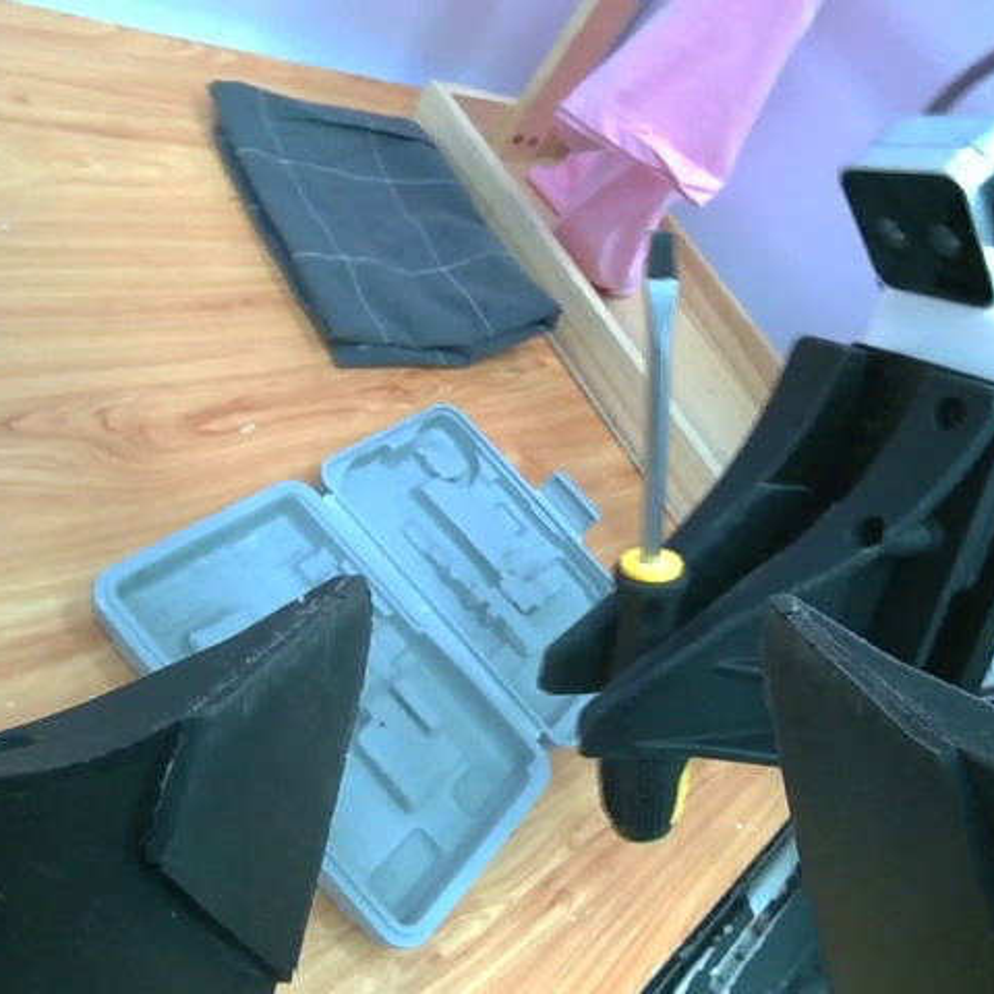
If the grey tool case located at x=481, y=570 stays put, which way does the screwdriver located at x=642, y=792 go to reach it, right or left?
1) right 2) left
2
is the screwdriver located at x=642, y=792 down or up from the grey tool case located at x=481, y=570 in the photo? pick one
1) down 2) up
1
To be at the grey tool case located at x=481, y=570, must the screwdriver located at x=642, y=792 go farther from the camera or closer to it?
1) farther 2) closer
1
